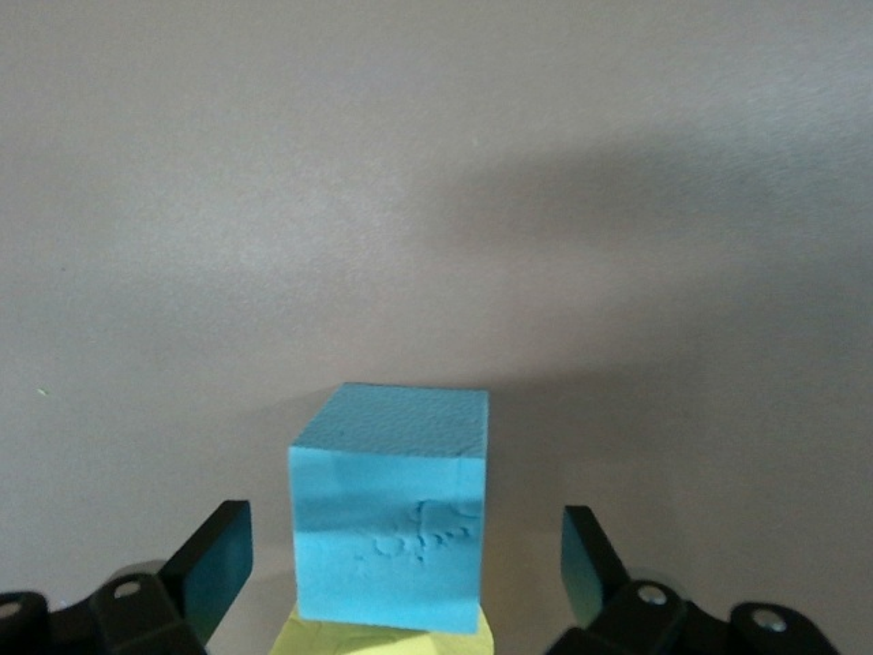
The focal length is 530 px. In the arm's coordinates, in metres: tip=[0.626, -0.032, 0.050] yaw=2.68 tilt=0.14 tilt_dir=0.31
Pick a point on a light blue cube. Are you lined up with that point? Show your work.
Light blue cube: at (392, 524)
Where the gripper would land: (407, 533)
Gap right in the picture ~ -0.004 m
Gap up in the picture ~ 0.005 m
Picture right, in the arm's axes = (cos(yaw), sin(yaw)) = (cos(2.68), sin(2.68)) = (-0.895, 0.445)
Picture up, in the arm's axes = (-sin(yaw), cos(yaw)) = (-0.445, -0.895)
Move = gap right * picture right + gap up * picture up = -0.004 * (-0.895, 0.445) + 0.005 * (-0.445, -0.895) = (0.001, -0.006) m
Goal = tip + move = (0.626, -0.032) + (0.001, -0.006) = (0.627, -0.038) m
Distance to move = sqrt(0.001**2 + (-0.006)**2) = 0.006 m
Lined up (within 0.02 m)? 0.006 < 0.02, so yes
